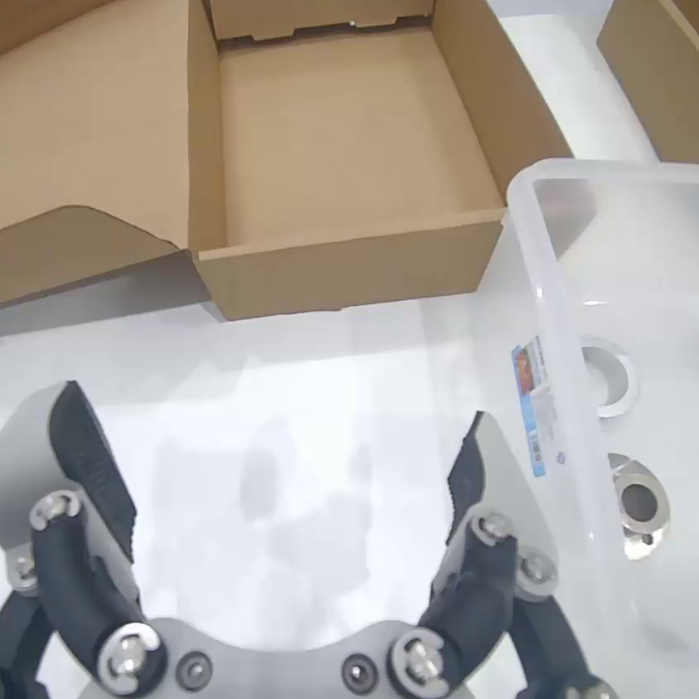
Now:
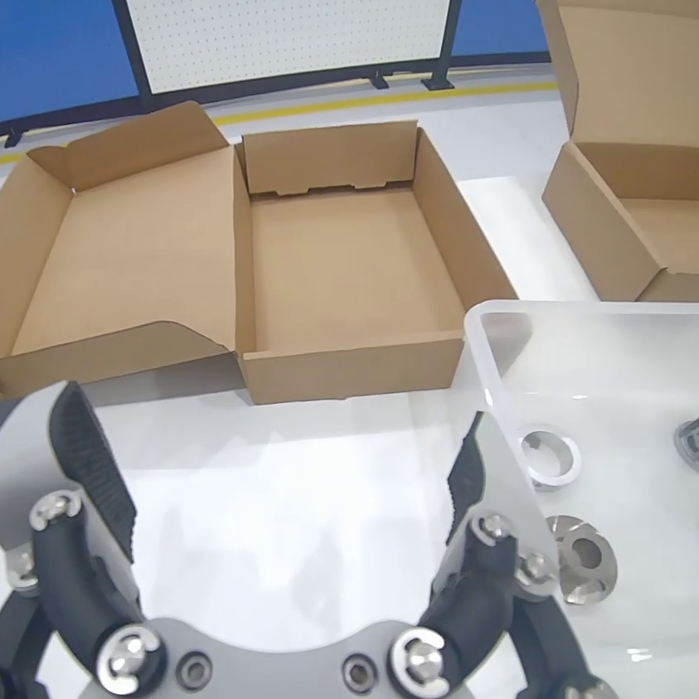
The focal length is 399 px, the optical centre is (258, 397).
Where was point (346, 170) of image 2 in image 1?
[346, 2]
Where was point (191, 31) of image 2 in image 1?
out of view
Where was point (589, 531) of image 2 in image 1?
[643, 474]
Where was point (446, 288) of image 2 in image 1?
[473, 156]
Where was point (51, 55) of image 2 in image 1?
out of view
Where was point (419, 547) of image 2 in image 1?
[428, 494]
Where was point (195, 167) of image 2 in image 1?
[142, 4]
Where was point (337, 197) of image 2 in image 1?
[335, 42]
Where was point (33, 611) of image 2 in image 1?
on the gripper
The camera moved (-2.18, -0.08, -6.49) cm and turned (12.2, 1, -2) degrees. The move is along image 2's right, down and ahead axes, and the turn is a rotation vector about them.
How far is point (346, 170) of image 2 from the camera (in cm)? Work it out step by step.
Match in image 1: (346, 2)
Lens distortion: too large to triangulate
Depth by eye ~ 46.1 cm
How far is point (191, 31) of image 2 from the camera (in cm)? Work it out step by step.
Match in image 1: out of view, so can't triangulate
Depth by eye ~ 125.6 cm
